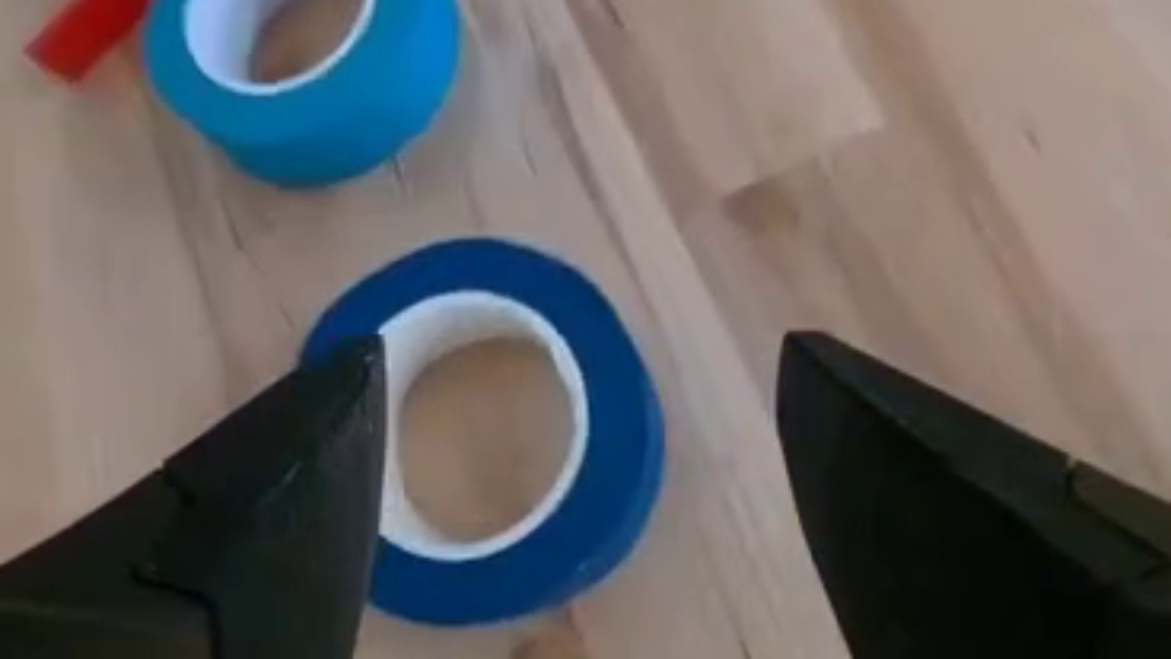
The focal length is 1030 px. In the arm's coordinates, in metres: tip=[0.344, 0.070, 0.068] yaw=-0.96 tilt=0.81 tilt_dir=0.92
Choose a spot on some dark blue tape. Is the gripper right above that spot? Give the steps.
Dark blue tape: at (482, 431)
Where the gripper would land: (701, 473)
Offset right in the picture: about -0.039 m
Offset up in the picture: about 0.009 m
Picture right, in the arm's axes = (cos(yaw), sin(yaw)) = (cos(-0.96), sin(-0.96)) = (0.574, -0.819)
Picture up, in the arm's axes = (-sin(yaw), cos(yaw)) = (0.819, 0.574)
Move = offset right * picture right + offset up * picture up = -0.039 * (0.574, -0.819) + 0.009 * (0.819, 0.574) = (-0.015, 0.037) m
Target = tip + move = (0.344, 0.070) + (-0.015, 0.037) = (0.329, 0.107) m
Distance to move = sqrt((-0.015)^2 + 0.037^2) = 0.040 m
Lined up (within 0.02 m)? 0.040 >= 0.02, so no
